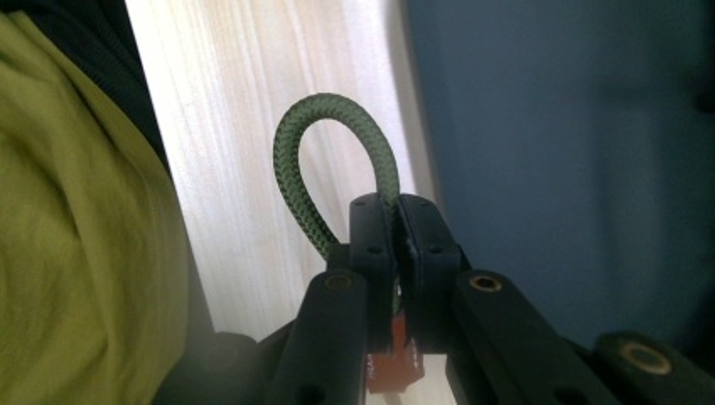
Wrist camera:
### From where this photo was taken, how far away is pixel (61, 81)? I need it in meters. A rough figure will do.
Estimated at 0.24 meters.

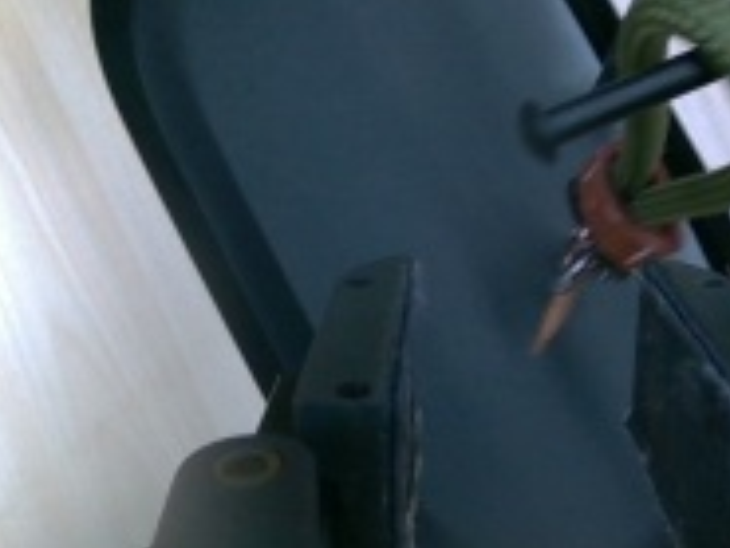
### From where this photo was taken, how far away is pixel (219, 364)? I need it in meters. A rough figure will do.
Estimated at 0.31 meters.

